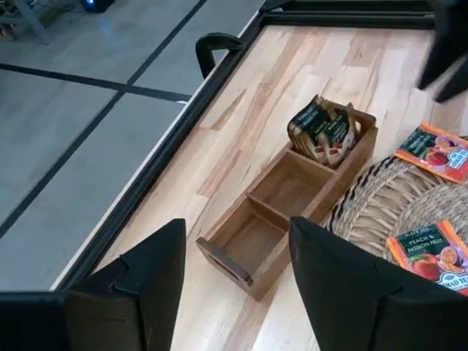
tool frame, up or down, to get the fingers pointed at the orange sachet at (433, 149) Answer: down
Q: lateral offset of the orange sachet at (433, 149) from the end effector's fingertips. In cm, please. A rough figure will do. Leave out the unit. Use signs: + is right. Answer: +25
